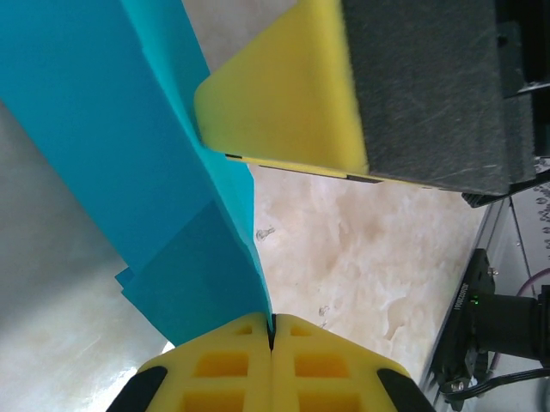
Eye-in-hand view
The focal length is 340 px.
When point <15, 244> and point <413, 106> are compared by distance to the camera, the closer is point <413, 106>.
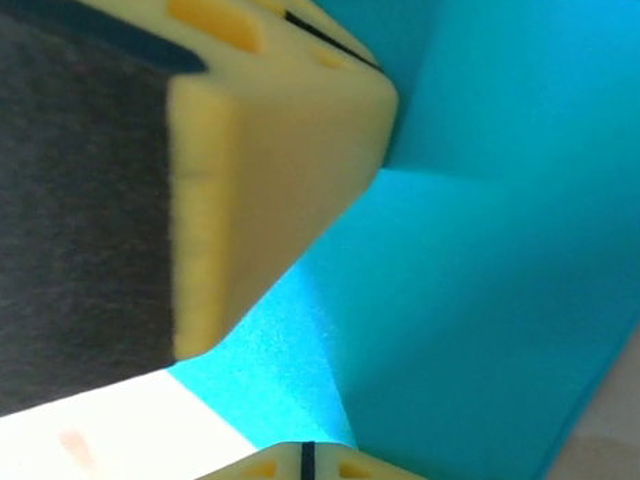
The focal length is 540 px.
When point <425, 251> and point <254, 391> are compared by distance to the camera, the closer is point <425, 251>.
